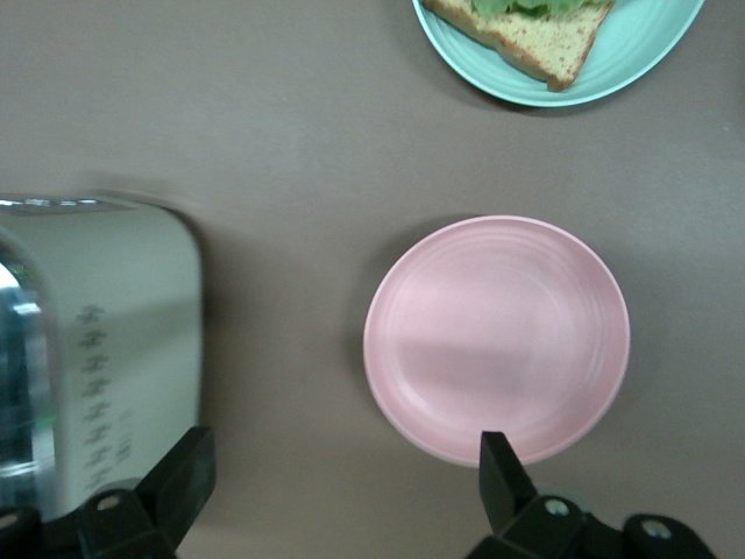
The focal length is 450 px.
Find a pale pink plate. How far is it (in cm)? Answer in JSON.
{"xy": [497, 338], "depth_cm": 36.3}
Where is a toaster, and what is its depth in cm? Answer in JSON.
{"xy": [105, 338], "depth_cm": 23.3}
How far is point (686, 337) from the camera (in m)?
0.36
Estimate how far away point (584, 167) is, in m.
0.33
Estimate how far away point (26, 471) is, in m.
0.20
